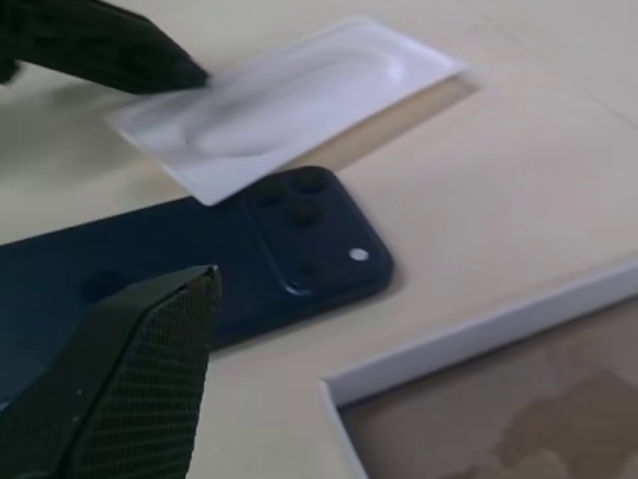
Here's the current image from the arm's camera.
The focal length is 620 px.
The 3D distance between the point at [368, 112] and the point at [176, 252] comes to 126 millimeters.
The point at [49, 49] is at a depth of 268 millimeters.
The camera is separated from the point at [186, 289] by 87 millimeters.
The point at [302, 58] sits 352 millimeters from the camera.
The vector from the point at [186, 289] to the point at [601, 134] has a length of 265 millimeters.
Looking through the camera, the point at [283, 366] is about 210 millimeters away.
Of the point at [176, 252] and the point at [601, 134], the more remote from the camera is the point at [601, 134].
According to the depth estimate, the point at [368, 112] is 313 millimeters from the camera.
